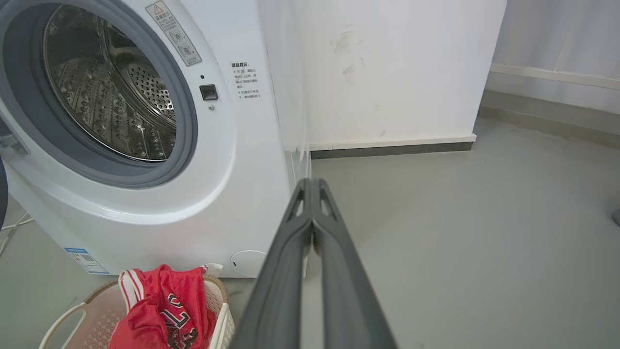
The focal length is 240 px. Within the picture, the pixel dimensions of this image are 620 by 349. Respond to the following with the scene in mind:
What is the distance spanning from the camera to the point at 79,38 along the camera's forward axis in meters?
0.543

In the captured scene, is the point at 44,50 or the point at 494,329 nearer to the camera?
the point at 44,50

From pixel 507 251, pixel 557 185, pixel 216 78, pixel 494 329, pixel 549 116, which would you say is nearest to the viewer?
pixel 216 78

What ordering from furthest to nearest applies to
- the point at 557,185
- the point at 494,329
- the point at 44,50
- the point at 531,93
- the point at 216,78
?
the point at 531,93
the point at 557,185
the point at 494,329
the point at 44,50
the point at 216,78

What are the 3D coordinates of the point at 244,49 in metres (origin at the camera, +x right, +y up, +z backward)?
(-0.081, 0.154, -0.300)

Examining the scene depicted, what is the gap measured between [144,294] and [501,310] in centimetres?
74.8

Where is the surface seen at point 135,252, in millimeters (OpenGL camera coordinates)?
(-417, -195, -564)

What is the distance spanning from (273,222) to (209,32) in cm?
33.5

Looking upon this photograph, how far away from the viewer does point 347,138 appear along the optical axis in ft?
3.397

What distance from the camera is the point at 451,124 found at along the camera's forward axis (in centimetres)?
97.4

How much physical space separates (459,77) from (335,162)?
569mm

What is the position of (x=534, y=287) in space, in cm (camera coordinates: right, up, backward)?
(52.3, -26.9, -52.9)

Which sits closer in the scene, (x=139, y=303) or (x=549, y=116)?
(x=139, y=303)

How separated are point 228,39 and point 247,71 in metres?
0.042

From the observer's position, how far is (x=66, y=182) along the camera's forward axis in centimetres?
47.4

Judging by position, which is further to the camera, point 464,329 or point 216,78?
point 464,329

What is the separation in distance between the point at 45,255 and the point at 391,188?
1.219m

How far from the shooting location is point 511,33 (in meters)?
1.215

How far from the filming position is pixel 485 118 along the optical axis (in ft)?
4.181

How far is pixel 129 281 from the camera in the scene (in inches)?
18.80

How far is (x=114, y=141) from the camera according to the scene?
0.649 metres

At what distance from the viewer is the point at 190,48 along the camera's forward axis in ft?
1.051

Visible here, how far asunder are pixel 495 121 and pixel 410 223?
0.939m
